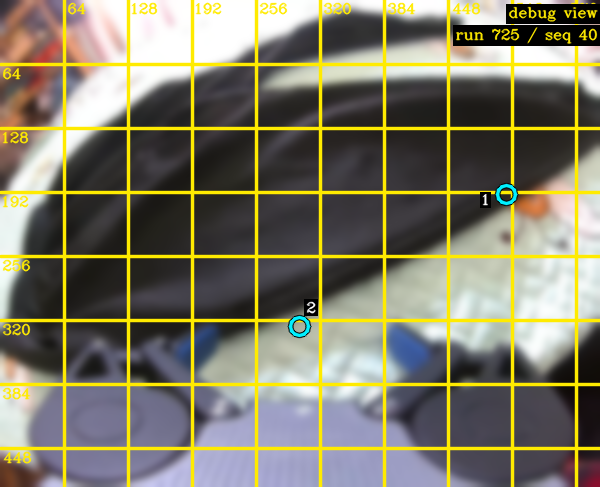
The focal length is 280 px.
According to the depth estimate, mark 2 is 7 inches from the camera.
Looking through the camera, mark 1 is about 7 inches away.
